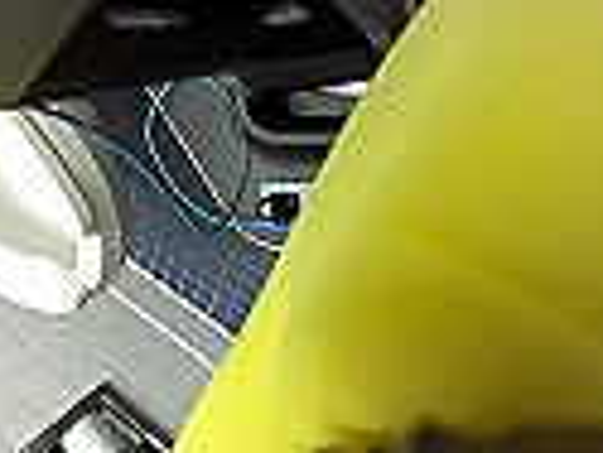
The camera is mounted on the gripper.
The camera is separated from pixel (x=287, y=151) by 0.461 m.
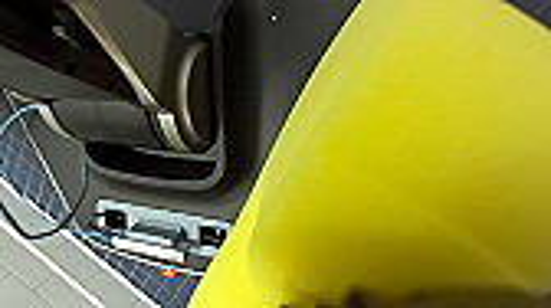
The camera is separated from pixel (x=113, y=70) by 0.225 m.
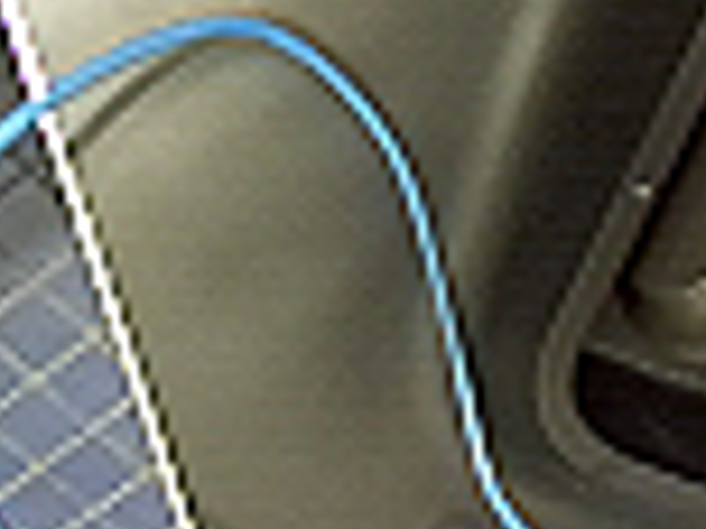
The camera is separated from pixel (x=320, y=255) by 0.238 m.
